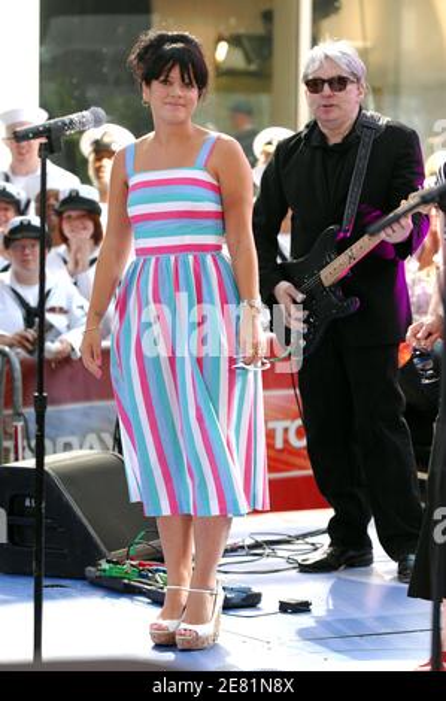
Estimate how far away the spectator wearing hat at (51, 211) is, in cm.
1703.1
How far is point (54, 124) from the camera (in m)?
9.29
